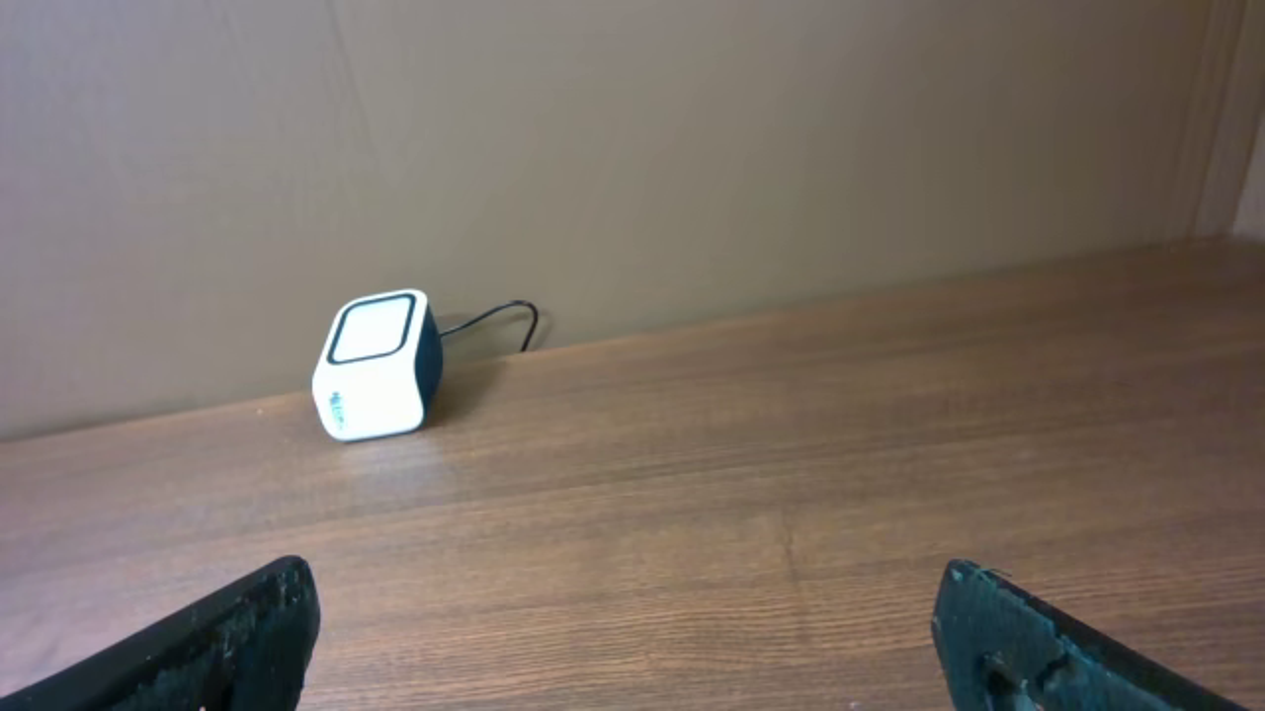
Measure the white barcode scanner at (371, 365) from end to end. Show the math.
True span ≈ 10.5 cm
Endpoints: (314, 375), (440, 355)
Span in the image = √((440 - 314)² + (375 - 355)²) = 128 px
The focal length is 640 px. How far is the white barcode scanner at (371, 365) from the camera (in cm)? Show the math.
Depth = focal length × true span / span in the image = 640 × 10.5 / 128 = 52.5 cm
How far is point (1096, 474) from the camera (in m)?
0.35
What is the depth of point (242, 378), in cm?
68.1
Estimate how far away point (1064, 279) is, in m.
0.57
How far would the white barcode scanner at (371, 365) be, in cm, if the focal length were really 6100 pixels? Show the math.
Depth = focal length × true span / span in the image = 6100 × 10.5 / 128 = 500.4 cm
